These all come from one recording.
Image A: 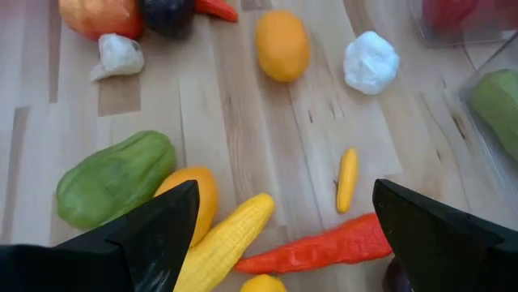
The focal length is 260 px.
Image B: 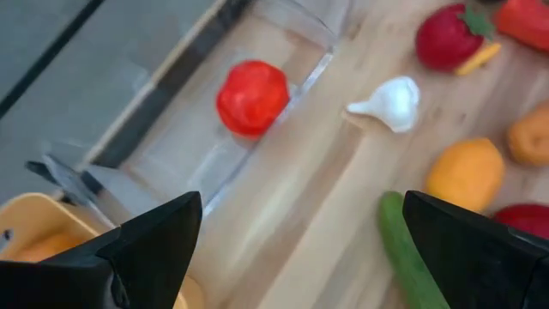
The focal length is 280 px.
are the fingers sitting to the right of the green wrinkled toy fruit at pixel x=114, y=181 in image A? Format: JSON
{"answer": true}
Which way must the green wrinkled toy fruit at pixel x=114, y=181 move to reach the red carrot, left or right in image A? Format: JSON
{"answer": "right"}
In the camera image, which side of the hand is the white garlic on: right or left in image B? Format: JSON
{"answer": "right"}
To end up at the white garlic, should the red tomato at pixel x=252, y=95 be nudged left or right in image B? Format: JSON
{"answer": "right"}
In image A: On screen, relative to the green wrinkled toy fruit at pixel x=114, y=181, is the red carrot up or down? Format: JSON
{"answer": "down"}
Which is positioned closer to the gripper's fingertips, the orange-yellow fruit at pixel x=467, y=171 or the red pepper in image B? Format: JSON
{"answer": "orange-yellow fruit"}
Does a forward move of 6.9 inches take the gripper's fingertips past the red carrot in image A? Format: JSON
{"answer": true}
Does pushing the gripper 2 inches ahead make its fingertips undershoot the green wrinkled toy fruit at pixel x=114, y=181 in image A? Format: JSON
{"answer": true}
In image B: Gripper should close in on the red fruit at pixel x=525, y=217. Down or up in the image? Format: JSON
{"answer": "down"}
